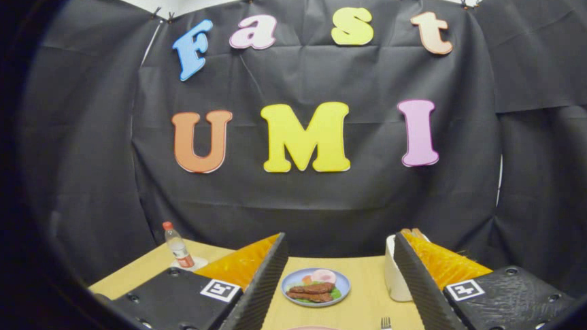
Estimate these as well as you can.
Q: Depth reading at the pale wooden table at pixel x=369, y=301?
A: 0.479 metres.
Q: How much distance separates the camera from the blue round plate at pixel x=316, y=287?
A: 0.542 metres.
Q: How far is the spot at x=373, y=136 from where the picture was taken?
A: 0.806 metres.
Q: I need to know if the spot at x=293, y=187 is closer than 0.43 metres to the camera. (Y/N)
A: N.
Q: camera to the spot at x=334, y=128 distance pls
A: 0.828 metres.
Q: What's the camera depth reading for the spot at x=203, y=249?
A: 0.809 metres.
